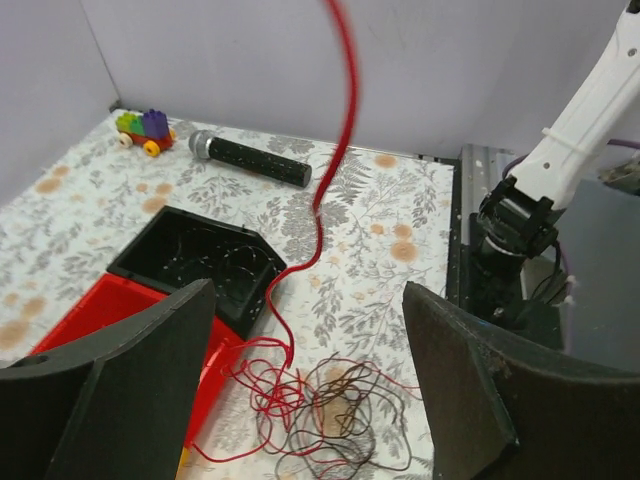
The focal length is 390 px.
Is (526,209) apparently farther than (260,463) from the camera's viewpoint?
Yes

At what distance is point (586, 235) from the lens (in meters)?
0.606

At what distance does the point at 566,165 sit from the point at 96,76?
84.4 centimetres

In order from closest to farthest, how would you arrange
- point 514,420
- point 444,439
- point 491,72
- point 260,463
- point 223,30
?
point 514,420 → point 444,439 → point 260,463 → point 491,72 → point 223,30

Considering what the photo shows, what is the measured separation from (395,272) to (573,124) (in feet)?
0.894

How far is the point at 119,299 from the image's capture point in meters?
0.470

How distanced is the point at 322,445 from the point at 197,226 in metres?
0.306

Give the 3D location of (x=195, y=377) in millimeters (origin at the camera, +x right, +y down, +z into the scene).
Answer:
(-38, 44, 128)

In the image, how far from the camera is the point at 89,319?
17.26 inches

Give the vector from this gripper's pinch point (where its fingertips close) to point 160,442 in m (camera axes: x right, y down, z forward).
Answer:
(-0.037, 0.032, -0.051)

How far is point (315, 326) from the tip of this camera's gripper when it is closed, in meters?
0.360

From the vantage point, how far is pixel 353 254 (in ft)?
1.891

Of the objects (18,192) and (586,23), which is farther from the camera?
(18,192)

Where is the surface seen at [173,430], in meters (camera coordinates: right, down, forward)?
(-0.038, 0.052, 0.107)

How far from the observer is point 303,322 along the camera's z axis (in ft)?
1.647

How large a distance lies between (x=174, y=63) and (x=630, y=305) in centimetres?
86.3

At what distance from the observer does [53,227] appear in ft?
1.990

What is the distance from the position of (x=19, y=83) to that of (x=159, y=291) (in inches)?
19.18

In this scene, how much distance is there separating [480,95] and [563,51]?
0.129 meters

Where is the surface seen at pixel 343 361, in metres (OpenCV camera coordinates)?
(0.037, 0.141, 0.468)

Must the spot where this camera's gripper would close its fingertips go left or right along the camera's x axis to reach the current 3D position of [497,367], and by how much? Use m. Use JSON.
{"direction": "right", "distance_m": 0.037}

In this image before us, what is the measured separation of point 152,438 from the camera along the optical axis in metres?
0.093

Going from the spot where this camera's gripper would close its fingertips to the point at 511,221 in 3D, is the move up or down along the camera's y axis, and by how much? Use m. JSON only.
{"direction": "up", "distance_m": 0.044}

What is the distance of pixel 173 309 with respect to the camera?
109 millimetres

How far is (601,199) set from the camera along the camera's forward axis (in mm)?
660

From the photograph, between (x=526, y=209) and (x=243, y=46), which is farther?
(x=243, y=46)

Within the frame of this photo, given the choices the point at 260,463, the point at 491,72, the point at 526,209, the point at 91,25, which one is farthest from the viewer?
the point at 91,25
